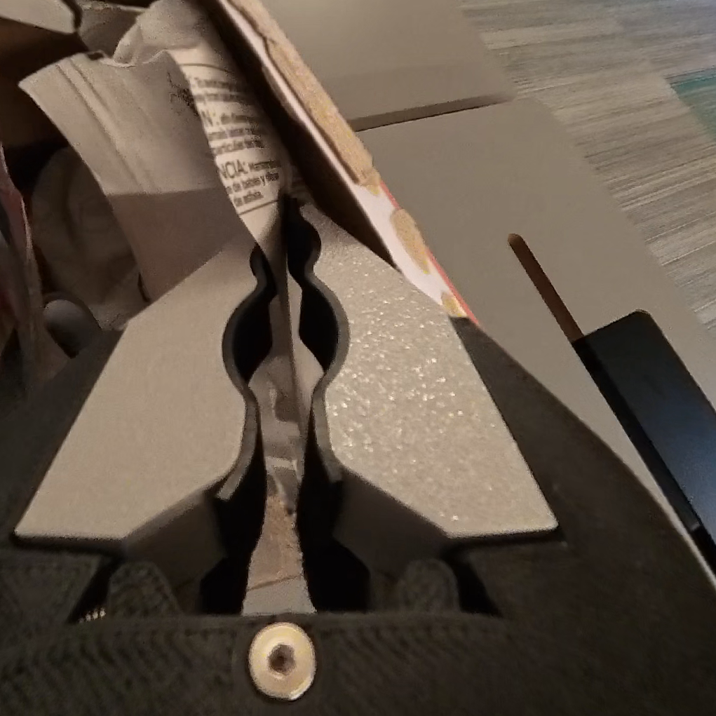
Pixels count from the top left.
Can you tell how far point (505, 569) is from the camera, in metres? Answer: About 0.068 metres from the camera.
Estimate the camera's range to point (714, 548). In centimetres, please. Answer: It's about 54.9 centimetres away.
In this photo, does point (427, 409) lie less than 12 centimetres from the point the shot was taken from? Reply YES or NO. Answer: YES
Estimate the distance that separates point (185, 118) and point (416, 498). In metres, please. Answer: Around 0.100 metres, point to point.
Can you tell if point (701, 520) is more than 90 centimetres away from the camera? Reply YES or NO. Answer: NO
